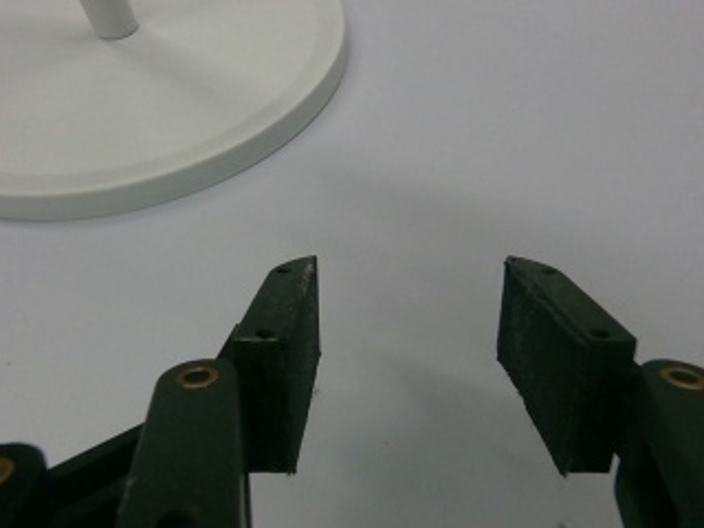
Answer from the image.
<question>How far does the spot at pixel (229, 124) sit from the spot at pixel (698, 392)?
a. 6 inches
b. 14 inches
c. 61 inches
d. 29 inches</question>
<answer>a</answer>
<question>How much deeper does the spot at pixel (119, 40) sit in the image than the spot at pixel (236, 221)?
a. 1 inch
b. 2 inches</question>
<answer>b</answer>
<question>is the spot at pixel (698, 392) more distant from the lens than the spot at pixel (194, 42)
a. No
b. Yes</question>
<answer>a</answer>
<question>what depth is the spot at pixel (199, 29) at
a. 9 inches
b. 18 inches</question>
<answer>a</answer>
<question>What depth would a depth sensor at the camera report for the spot at pixel (216, 128)?
a. 7 inches
b. 14 inches
c. 27 inches</question>
<answer>a</answer>
<question>Please report the distance between the lens and the spot at pixel (229, 124).
a. 14 inches
b. 7 inches</question>
<answer>b</answer>
